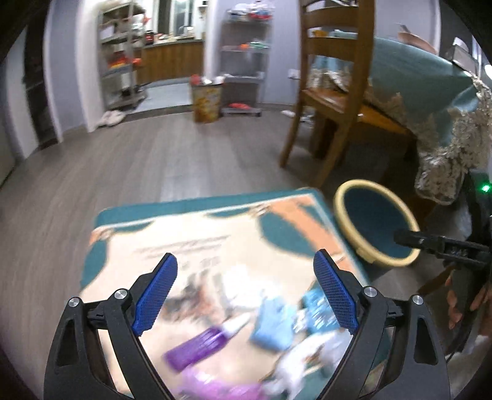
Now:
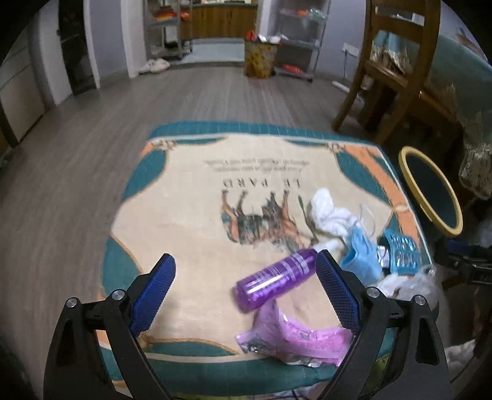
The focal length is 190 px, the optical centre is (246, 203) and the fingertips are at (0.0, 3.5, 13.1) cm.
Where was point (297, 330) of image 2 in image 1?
[216, 387]
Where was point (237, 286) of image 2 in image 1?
[167, 356]
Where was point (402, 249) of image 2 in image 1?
[324, 309]
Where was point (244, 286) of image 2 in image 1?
[171, 355]
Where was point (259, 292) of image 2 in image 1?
[183, 360]
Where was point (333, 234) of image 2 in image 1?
[246, 307]
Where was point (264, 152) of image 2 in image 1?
[187, 232]
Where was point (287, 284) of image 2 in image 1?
[207, 352]
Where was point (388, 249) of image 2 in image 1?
[308, 311]
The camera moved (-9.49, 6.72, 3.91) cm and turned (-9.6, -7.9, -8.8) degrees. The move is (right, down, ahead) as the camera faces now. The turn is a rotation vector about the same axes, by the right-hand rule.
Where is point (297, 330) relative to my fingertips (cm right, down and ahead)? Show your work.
Match in image 1: (216, 387)
Lens distortion: too large to triangulate
Depth by eye ≈ 14.6 cm
Right of the camera ≈ 4.9 cm
Down from the camera ≈ 12.1 cm
From the fingertips = (right, down, depth) − fingertips = (4.9, 12.1, 14.6) − (0.0, 3.5, 13.1) = (4.9, 8.6, 1.5) cm
Would the fingertips close on that exact spot? no
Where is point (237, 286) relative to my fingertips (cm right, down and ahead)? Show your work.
Match in image 1: (167, 356)
Lens distortion: too large to triangulate
Depth by eye ≈ 16.3 cm
Right of the camera ≈ -0.8 cm
Down from the camera ≈ 7.7 cm
From the fingertips = (right, down, depth) − fingertips = (-0.8, 7.7, 16.3) − (0.0, 3.5, 13.1) = (-0.8, 4.2, 3.2) cm
Would the fingertips close on that exact spot? no
